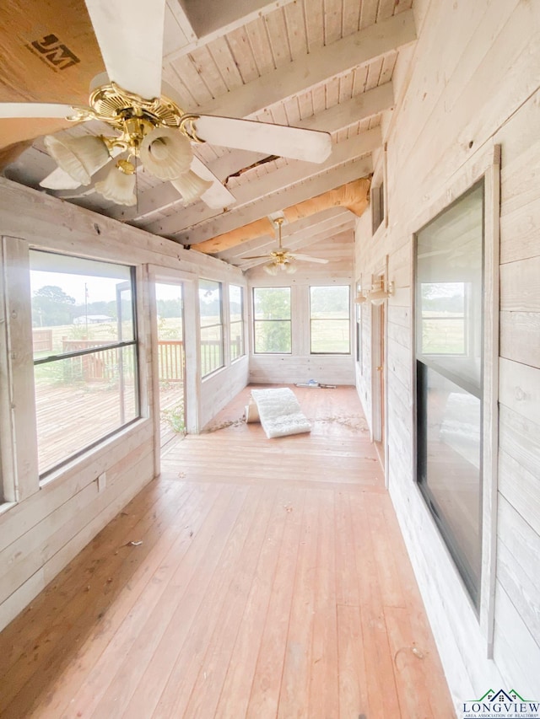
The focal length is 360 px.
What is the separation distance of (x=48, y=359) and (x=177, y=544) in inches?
62.0

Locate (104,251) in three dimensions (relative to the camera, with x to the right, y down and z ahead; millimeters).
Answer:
(-1296, -845, 2795)

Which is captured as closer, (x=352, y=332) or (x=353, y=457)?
(x=353, y=457)

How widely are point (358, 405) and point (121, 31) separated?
5.84 metres

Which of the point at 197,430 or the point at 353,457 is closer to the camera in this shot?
the point at 353,457

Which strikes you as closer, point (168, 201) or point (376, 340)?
point (168, 201)

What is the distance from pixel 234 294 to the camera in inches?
279

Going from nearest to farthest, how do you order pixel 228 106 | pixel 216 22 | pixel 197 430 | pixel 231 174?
pixel 216 22 → pixel 228 106 → pixel 231 174 → pixel 197 430

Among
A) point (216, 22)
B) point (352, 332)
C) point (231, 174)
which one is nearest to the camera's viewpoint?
point (216, 22)

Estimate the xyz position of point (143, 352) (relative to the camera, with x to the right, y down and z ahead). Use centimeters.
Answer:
(-120, -6, 341)

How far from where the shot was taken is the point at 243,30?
172cm

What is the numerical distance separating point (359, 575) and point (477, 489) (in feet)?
4.35

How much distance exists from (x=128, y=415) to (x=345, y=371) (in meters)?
5.33

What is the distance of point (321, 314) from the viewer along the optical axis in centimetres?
780

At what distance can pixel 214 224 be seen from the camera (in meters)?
4.32

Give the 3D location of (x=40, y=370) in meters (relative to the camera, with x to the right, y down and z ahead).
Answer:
(-1.46, 0.07, 2.28)

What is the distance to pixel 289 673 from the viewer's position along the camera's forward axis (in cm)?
166

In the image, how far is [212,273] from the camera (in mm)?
5527

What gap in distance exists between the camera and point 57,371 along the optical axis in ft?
7.99

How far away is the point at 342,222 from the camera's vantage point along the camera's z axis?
627cm

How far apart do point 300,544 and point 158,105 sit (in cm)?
263

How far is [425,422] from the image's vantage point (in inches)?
80.5

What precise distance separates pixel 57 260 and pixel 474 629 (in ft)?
9.67
